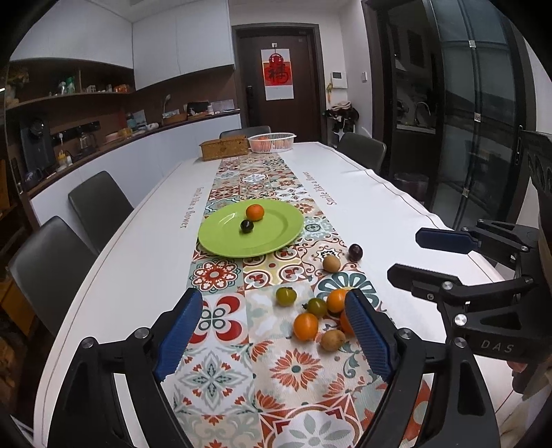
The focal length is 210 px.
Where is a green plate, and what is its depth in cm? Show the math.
Position in the image: (224, 238)
Edges: (197, 235), (303, 221)
Span in pixels = √((303 - 197)² + (235 - 221)²) = 107 px
Physical span ≈ 22.0 cm
Distance from the camera = focal length × physical span / span in pixels = 210 × 22.0 / 107 = 43.2 cm
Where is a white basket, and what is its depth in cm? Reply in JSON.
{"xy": [272, 142], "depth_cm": 102.4}
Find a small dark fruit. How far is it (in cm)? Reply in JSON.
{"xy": [247, 226], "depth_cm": 43.0}
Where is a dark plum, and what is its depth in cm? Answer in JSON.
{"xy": [355, 252], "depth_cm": 33.9}
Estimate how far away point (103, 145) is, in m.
1.260
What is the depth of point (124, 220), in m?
0.991
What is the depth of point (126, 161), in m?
1.252
